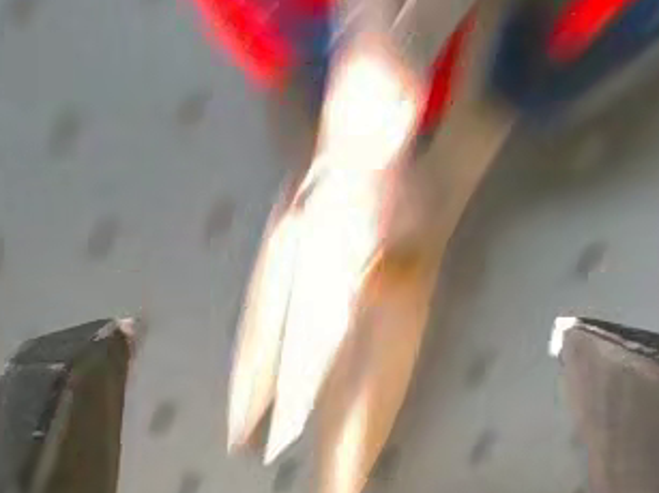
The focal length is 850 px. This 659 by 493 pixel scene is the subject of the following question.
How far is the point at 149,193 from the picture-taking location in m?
0.167

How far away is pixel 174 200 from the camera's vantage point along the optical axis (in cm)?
16.8

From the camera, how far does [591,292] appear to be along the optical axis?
0.185 metres

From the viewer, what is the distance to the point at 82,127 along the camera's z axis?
6.30 inches

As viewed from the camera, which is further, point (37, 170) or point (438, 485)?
point (438, 485)

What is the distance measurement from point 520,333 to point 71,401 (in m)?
0.130

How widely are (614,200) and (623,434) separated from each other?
0.090 m

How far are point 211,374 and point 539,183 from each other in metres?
0.082

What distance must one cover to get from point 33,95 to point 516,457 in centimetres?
14.1

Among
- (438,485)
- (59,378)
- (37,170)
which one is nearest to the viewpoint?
(59,378)

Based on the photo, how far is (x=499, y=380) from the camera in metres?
0.197

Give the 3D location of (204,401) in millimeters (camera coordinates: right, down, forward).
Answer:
(-29, 36, 195)

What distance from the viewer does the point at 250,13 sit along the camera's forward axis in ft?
0.444

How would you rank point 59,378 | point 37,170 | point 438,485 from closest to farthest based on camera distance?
point 59,378 → point 37,170 → point 438,485

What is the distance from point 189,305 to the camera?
18.0 centimetres

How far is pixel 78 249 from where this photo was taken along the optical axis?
0.174m

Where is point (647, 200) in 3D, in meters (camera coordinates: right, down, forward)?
(0.064, -0.009, 0.175)

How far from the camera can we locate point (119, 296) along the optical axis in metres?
0.180

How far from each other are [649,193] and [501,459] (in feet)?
0.253

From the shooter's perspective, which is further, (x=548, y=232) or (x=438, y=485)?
(x=438, y=485)

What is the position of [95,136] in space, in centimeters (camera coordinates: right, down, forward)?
(-4.5, -2.1, 16.1)

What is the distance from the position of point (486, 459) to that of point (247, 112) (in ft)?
0.357
